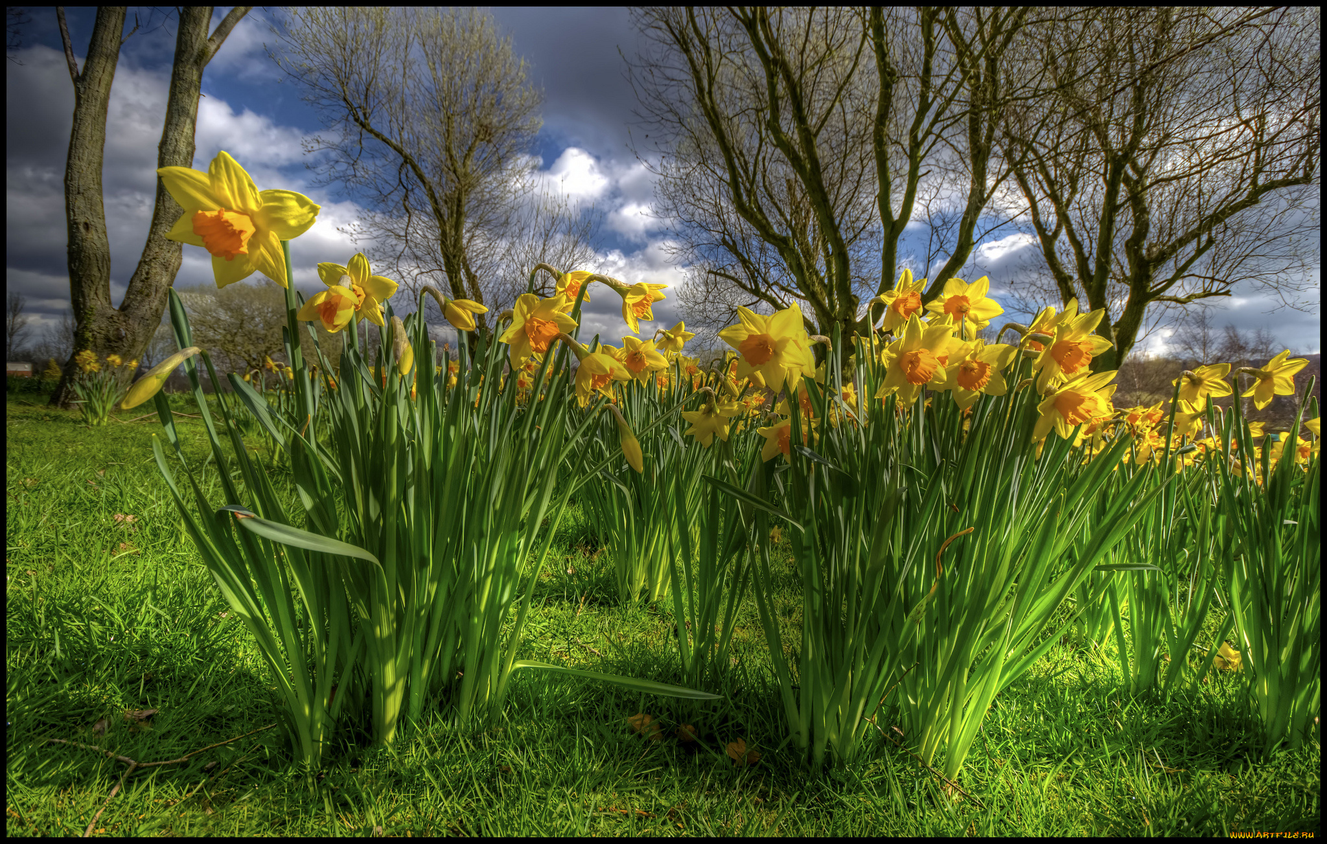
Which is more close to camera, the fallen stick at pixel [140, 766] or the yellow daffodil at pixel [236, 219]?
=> yellow daffodil
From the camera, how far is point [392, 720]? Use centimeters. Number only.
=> 47.4
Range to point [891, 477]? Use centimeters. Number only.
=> 44.8
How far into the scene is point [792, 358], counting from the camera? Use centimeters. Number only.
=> 44.9
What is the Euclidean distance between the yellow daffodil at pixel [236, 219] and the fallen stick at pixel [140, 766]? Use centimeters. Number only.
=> 39.1
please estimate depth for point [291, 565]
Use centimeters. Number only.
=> 44.9
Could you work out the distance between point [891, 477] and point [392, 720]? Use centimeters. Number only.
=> 39.1
